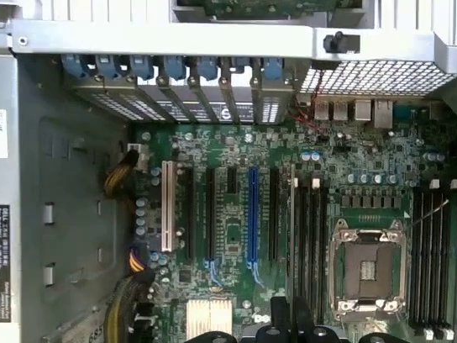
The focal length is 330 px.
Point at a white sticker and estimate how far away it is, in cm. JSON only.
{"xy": [84, 338], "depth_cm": 25.0}
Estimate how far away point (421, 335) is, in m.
0.331
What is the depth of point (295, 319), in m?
0.126
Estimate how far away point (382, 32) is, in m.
0.176
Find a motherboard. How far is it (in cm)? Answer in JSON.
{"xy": [313, 212], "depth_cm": 32.7}
